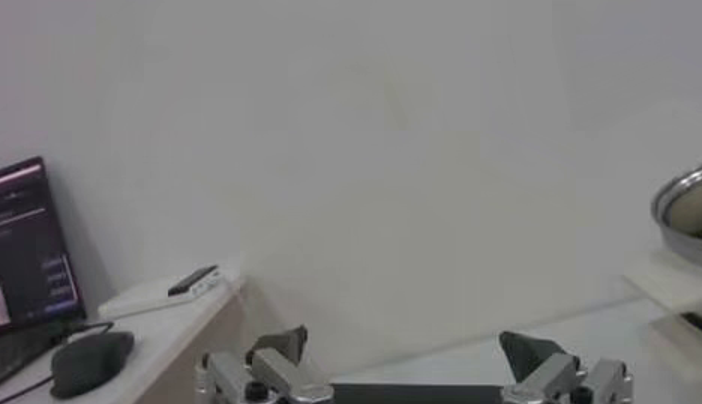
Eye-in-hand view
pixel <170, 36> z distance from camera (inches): 28.0
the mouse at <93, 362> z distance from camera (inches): 19.5
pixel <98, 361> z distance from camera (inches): 19.6
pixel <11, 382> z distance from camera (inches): 23.0
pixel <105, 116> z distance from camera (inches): 29.5
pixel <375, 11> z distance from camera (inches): 25.9
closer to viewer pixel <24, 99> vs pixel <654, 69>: pixel <654, 69>
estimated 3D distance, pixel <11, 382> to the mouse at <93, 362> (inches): 6.7
